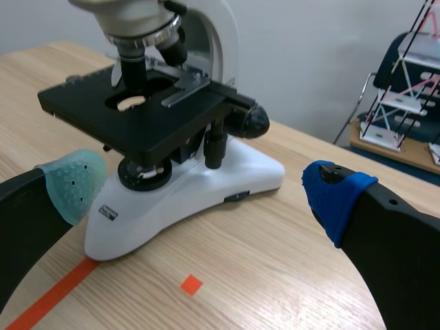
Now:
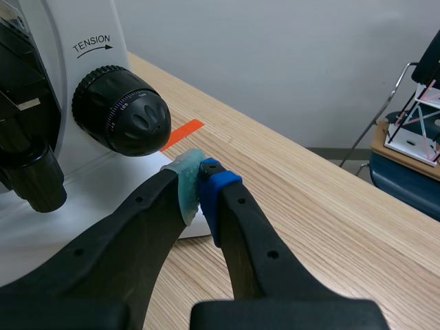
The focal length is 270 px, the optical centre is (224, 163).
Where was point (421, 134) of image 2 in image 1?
[386, 128]
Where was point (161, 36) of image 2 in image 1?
hidden
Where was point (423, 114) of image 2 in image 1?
[386, 112]
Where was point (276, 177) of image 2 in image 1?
[303, 156]
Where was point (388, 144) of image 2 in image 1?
[362, 137]
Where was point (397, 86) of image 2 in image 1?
[363, 92]
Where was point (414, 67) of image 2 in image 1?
[374, 76]
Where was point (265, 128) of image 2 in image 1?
[287, 127]
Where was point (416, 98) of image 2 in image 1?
[379, 100]
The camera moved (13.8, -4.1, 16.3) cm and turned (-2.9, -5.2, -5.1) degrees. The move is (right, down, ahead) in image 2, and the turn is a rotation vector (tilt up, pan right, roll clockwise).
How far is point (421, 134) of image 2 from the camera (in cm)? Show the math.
In image 1: (386, 128)
Lens distortion: small
Without the rotation = (386, 128) rotated by (2.9, 5.2, 5.1) degrees = (426, 128)
Shift in y = 128 - 134 = -6 px, too small to triangulate
Estimated depth ≈ 90.4 cm
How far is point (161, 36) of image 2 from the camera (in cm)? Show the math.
In image 1: hidden, so can't triangulate
Estimated depth ≈ 93.1 cm
